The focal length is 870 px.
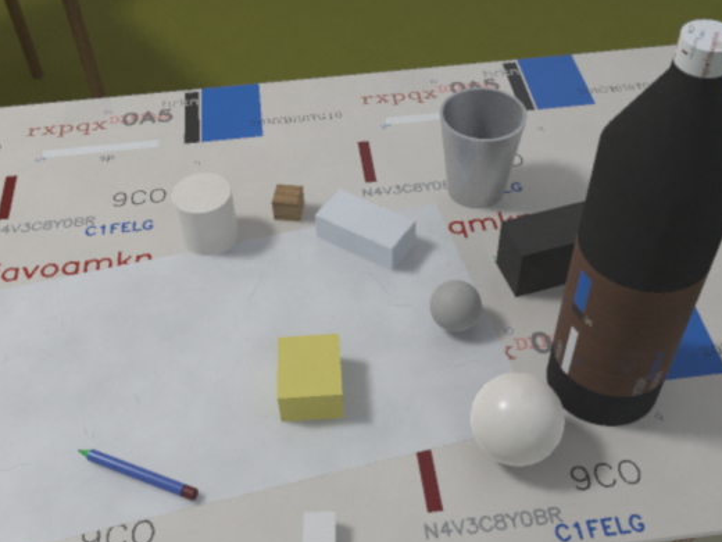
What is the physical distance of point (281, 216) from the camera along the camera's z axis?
0.816 m

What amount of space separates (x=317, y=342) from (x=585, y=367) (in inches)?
8.04

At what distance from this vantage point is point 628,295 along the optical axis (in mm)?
554

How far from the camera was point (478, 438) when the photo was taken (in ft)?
2.031

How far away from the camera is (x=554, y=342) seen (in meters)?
0.658

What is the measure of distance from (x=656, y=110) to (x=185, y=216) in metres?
0.421

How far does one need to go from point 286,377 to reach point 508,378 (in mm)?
167

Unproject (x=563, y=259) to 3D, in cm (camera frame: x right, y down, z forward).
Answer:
(17.0, -1.0, 73.2)

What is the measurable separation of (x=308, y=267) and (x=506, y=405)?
25.1cm

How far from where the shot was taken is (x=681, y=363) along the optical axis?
700mm

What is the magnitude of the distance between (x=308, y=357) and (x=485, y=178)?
0.245 m

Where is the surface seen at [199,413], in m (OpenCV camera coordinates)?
(-0.126, 0.111, 0.679)

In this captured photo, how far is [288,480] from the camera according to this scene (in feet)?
2.091

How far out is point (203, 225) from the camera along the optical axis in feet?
2.511

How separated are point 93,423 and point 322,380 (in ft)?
0.600

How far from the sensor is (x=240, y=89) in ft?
3.157

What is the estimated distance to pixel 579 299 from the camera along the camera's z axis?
0.592 meters

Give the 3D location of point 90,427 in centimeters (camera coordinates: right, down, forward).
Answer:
(-20.9, 12.1, 67.3)
